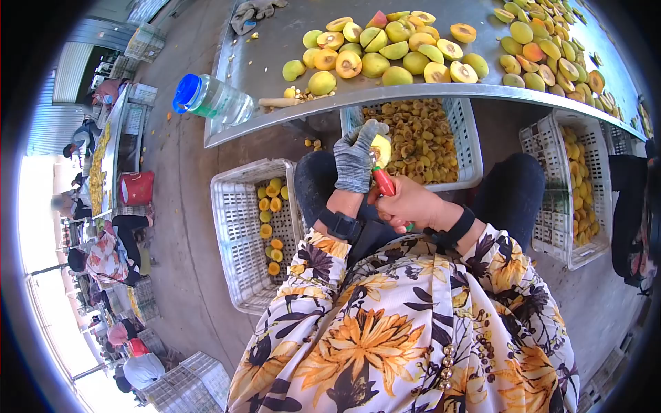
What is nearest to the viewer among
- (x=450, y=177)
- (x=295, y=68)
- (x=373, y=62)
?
(x=373, y=62)

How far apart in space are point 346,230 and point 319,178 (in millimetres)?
141

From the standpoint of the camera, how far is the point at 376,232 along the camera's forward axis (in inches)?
13.21

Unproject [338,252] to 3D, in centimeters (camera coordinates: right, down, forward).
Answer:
(-0.3, 6.0, 32.6)

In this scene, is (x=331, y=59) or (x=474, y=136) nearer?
(x=331, y=59)

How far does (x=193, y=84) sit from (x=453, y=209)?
50.7 cm

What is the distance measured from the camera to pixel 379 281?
283mm

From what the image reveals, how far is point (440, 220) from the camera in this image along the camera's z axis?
10.82 inches

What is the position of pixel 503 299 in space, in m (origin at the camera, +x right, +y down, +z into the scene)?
(0.237, 0.125, 0.220)

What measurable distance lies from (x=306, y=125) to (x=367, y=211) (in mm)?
551

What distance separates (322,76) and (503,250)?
458 mm

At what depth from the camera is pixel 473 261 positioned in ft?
0.840

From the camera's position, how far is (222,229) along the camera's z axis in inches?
27.77

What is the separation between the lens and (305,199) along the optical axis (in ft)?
1.406

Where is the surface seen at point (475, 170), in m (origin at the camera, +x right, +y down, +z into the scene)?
(0.339, -0.107, 0.446)

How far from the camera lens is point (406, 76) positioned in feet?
1.101

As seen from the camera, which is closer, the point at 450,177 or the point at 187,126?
the point at 450,177

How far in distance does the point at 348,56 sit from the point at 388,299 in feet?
1.464

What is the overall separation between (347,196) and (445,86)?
0.889 feet

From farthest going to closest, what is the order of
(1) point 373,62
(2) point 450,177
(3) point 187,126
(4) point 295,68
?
(3) point 187,126 → (2) point 450,177 → (4) point 295,68 → (1) point 373,62

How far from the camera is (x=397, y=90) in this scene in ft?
1.053

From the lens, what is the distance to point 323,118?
2.754ft

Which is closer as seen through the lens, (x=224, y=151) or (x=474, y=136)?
(x=474, y=136)
